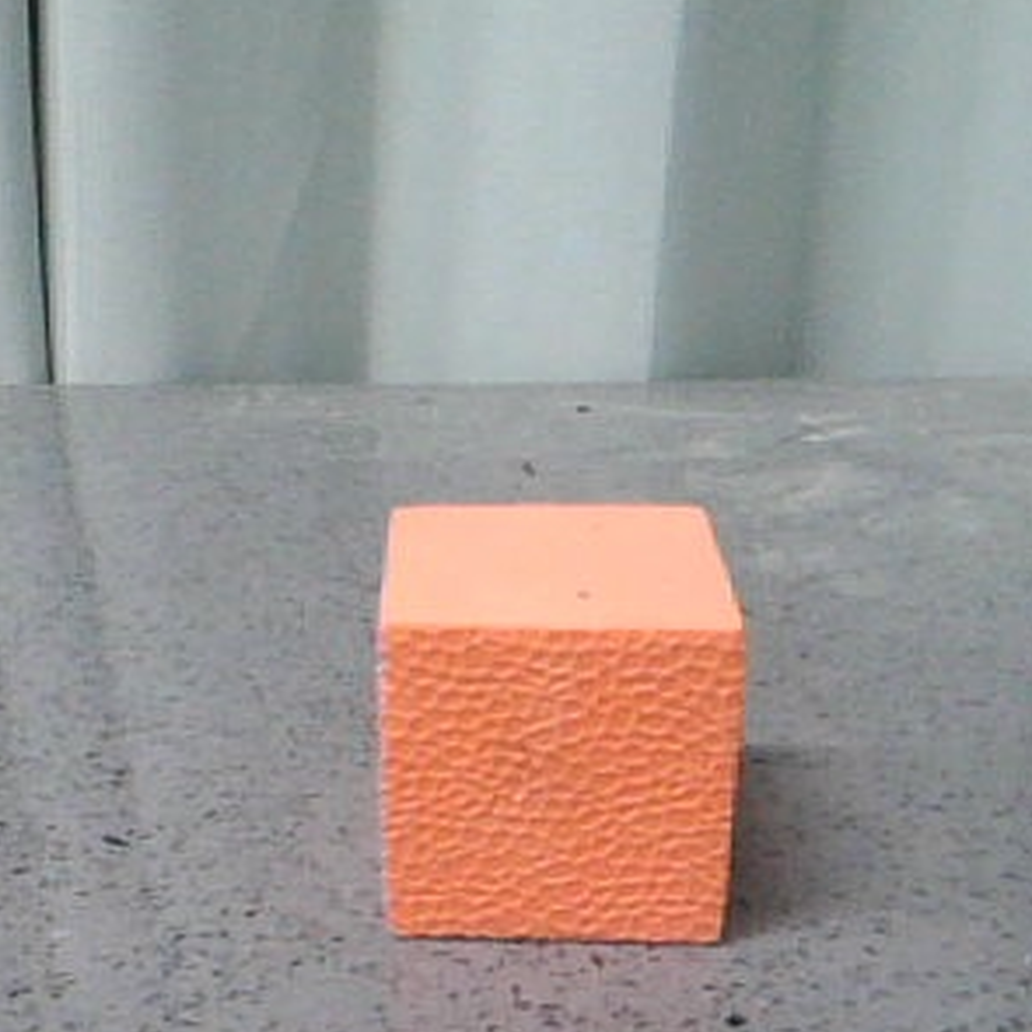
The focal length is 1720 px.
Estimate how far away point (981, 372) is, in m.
0.658
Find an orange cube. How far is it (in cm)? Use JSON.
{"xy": [564, 645], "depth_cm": 27.5}
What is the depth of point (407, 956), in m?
0.299
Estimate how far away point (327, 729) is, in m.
0.383
